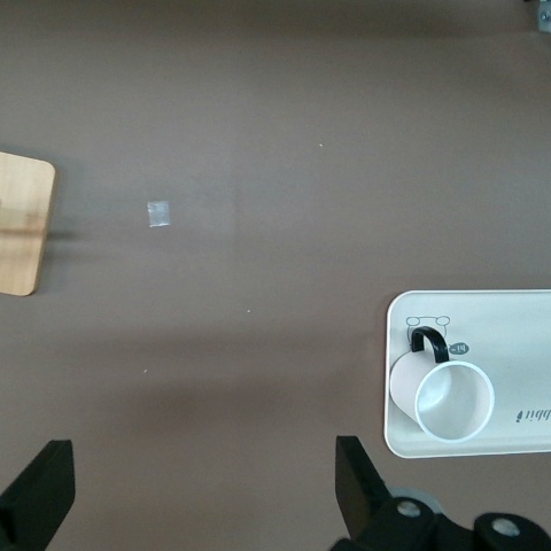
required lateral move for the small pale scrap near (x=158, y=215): left
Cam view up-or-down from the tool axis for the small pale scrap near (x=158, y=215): up
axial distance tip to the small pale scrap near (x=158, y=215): 0.381 m
